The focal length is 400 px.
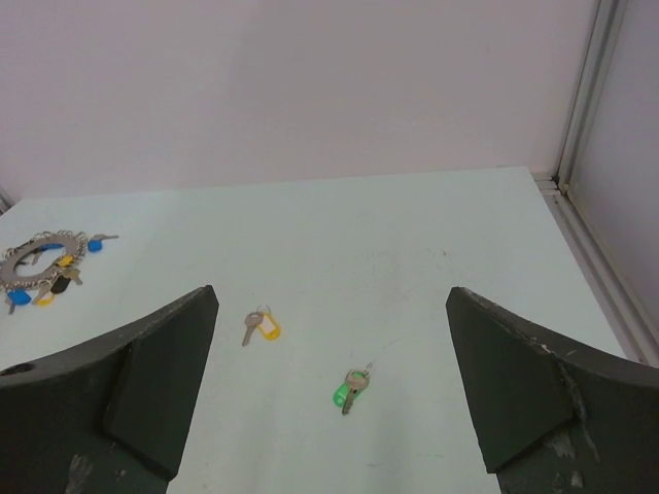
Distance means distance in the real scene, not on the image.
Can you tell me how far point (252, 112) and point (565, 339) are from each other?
27.33 inches

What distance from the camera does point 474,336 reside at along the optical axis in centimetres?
12.2

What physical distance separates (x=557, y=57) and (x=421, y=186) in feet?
0.925

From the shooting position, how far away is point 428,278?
55.7cm

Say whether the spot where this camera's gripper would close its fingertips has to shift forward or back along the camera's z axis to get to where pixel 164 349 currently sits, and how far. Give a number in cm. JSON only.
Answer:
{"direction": "back", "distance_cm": 4.5}

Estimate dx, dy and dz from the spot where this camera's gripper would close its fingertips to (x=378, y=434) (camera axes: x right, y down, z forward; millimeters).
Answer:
(46, 169, 253)

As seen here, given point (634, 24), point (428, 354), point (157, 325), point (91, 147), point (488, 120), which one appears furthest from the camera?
point (91, 147)

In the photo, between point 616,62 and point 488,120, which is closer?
point 616,62

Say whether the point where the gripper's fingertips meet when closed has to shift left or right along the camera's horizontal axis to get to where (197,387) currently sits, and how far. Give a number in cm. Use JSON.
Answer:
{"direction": "left", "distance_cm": 4.3}

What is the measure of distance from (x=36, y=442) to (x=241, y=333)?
477 mm

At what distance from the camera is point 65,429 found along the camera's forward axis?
0.219 ft

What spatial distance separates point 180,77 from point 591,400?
2.459ft

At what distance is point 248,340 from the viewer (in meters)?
0.516

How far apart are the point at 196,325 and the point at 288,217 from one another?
584mm

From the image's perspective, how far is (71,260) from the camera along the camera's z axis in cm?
68.7

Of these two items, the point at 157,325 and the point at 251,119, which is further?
the point at 251,119

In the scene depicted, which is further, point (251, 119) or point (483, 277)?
point (251, 119)

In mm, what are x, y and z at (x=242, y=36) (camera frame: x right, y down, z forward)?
(-143, -332, 622)

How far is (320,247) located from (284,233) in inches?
3.03

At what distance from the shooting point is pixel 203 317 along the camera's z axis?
0.136 metres

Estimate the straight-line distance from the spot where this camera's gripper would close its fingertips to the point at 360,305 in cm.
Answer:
39.3

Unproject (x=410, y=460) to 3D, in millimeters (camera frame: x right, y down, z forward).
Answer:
(72, 201, 380)

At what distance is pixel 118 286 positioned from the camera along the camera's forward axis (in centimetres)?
62.9

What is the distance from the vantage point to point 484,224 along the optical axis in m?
0.626

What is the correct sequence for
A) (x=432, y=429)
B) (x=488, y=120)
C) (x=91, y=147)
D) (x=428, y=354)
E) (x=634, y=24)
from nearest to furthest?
(x=432, y=429), (x=428, y=354), (x=634, y=24), (x=488, y=120), (x=91, y=147)

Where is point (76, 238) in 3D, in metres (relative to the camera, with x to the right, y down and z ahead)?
(-0.479, -0.021, 0.742)

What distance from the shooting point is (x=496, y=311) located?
0.114 m
